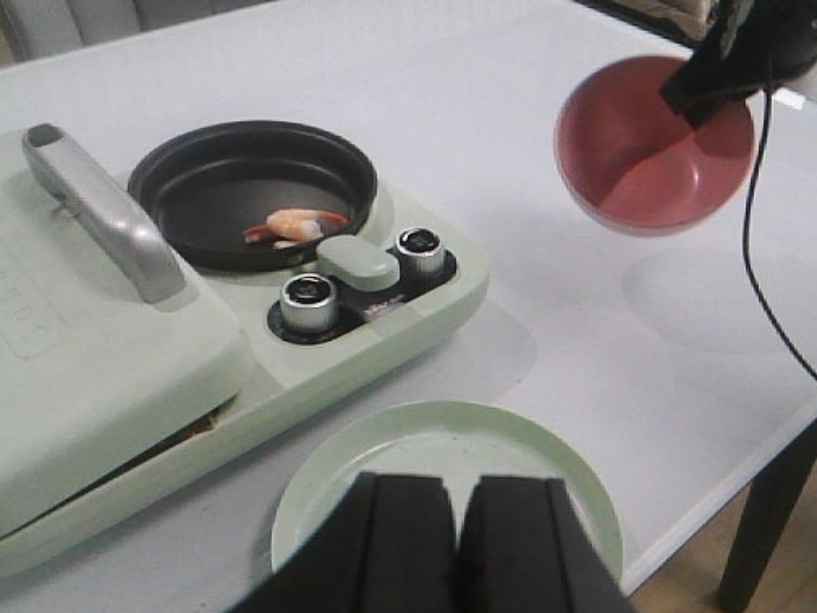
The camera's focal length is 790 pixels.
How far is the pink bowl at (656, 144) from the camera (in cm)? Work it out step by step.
Physical span: about 12.4 cm
Edge pixels: (574, 92), (725, 201)
Span in the image = sqrt((725 - 574)^2 + (201 - 92)^2) = 186 px
Depth = focal length * physical span / span in the image = 790 * 12.4 / 186 = 52.7 cm
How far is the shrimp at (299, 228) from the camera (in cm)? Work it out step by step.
Physical span: about 6.3 cm
Edge pixels: (248, 228), (342, 228)
Span in the image = 342 - 248 = 94 px
Depth = focal length * physical span / span in the image = 790 * 6.3 / 94 = 52.9 cm
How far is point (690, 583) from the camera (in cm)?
132.9
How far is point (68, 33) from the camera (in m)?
1.209
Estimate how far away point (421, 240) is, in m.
0.512
